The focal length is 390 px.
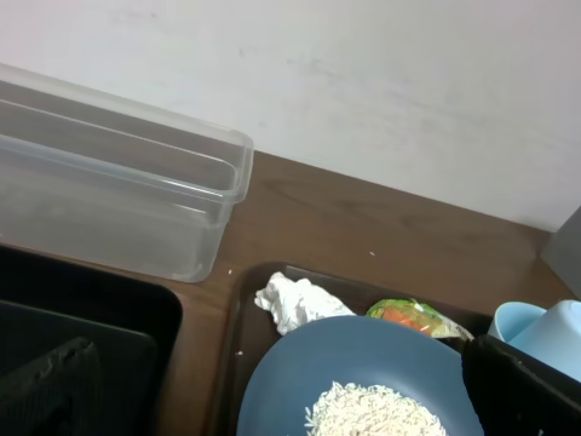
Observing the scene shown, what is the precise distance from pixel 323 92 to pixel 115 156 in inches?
12.42

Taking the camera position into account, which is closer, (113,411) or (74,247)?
(113,411)

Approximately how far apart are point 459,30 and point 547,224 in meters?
0.39

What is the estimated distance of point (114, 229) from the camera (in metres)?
0.30

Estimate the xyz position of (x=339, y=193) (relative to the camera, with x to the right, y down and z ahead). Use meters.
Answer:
(0.071, -0.036, 0.577)

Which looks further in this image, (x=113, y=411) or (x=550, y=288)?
(x=550, y=288)

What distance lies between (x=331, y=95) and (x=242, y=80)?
5.11 inches

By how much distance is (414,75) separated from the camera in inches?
22.36

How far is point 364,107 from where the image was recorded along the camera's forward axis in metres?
0.59

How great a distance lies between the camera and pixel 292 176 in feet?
1.89

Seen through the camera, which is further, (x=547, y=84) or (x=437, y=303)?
(x=547, y=84)

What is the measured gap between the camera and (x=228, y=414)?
9.76 inches

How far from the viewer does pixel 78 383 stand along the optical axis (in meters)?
0.09

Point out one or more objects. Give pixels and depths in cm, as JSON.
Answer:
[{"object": "tissue", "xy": [294, 300], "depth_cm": 32.0}, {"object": "tub", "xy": [59, 182], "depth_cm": 27.7}]

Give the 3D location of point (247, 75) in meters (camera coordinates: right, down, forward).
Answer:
(-0.061, -0.202, 0.558)

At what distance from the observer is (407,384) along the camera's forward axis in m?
0.28

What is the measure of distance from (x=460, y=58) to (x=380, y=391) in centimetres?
48.0

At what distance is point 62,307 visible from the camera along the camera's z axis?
0.27 m
